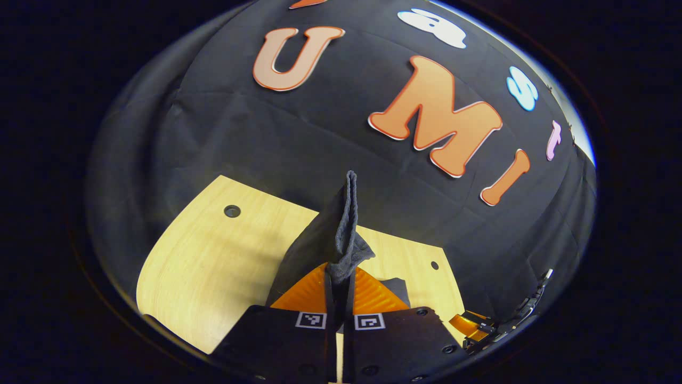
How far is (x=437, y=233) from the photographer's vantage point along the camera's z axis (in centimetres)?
71.8

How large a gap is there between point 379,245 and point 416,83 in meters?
0.67

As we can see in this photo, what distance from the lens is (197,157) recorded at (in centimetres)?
54.2

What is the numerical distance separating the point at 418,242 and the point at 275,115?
2.909ft

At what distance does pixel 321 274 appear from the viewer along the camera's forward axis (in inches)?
4.91

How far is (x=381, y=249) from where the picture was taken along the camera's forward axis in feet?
2.11

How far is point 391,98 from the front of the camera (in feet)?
1.28

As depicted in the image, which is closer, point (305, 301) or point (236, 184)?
point (305, 301)

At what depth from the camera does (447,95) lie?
1.106ft

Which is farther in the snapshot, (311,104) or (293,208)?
(293,208)

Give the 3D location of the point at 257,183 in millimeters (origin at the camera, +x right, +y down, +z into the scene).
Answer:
(-326, -55, 617)

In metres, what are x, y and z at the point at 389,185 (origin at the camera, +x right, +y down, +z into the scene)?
(0.171, -0.038, 0.575)

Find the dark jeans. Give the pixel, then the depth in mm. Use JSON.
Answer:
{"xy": [341, 230], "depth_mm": 150}

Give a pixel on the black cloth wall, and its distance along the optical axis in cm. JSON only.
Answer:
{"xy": [298, 138], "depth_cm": 49.9}

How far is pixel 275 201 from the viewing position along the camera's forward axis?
2.031ft

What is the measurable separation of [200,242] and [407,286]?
709 mm

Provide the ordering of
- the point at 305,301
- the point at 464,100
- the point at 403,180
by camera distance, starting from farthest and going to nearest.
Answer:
the point at 403,180, the point at 464,100, the point at 305,301

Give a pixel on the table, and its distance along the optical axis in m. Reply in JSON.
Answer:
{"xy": [213, 261], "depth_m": 0.318}

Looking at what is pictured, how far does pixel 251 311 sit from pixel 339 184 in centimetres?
54.8

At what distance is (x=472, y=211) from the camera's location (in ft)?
1.98
